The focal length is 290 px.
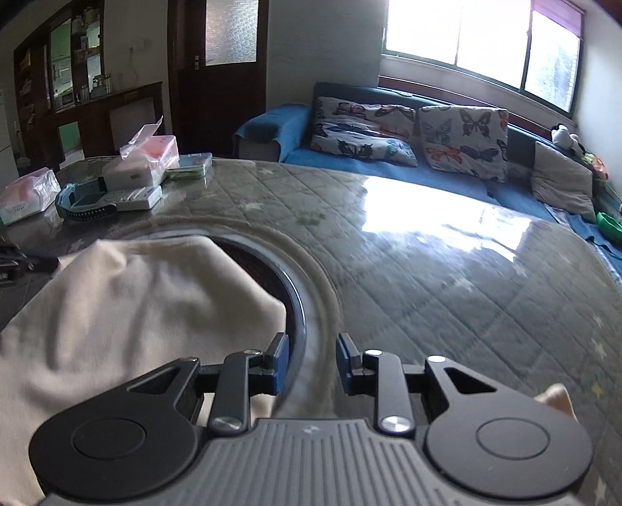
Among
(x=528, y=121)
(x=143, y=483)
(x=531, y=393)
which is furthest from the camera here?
(x=528, y=121)

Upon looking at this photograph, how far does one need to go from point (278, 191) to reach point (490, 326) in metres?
0.31

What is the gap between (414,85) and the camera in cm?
178.8

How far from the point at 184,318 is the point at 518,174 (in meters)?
2.17

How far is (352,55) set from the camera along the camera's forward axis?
1.54 meters

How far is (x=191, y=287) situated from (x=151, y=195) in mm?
191

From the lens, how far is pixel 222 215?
1.088ft

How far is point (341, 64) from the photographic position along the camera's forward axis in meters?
1.60

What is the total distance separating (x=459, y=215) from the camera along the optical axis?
37.4cm

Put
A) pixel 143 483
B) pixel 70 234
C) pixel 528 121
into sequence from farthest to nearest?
pixel 528 121, pixel 70 234, pixel 143 483

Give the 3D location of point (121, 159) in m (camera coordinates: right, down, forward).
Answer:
(-0.282, -0.163, 0.339)

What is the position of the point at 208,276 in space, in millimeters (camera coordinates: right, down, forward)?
(-86, 6, 231)

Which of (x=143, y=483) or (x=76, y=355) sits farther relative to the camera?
(x=76, y=355)

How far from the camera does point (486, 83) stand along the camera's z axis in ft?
5.93

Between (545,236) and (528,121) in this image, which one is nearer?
(545,236)

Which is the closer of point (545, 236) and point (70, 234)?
point (70, 234)

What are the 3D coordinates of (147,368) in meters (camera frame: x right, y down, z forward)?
(-0.117, 0.071, 0.174)

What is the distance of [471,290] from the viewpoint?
25.5 centimetres

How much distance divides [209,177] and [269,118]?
41.89 inches

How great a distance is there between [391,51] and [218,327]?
275.7 cm

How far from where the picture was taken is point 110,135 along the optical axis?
2.11 meters

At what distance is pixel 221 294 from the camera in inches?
8.58

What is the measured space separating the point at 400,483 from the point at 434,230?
335 millimetres
